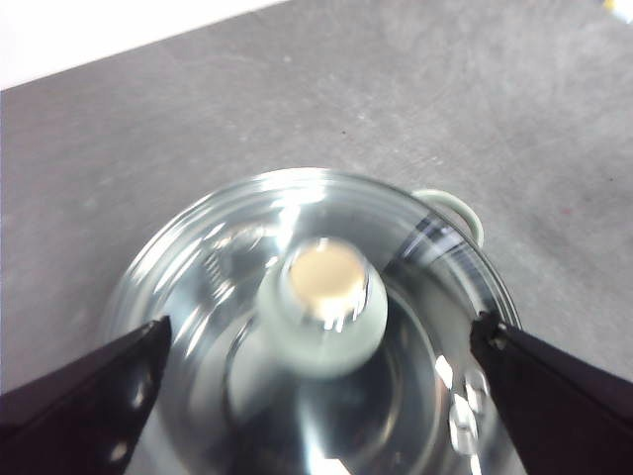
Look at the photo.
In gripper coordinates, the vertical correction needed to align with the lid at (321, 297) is 3 centimetres down.
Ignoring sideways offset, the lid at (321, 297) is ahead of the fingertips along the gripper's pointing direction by 8 centimetres.
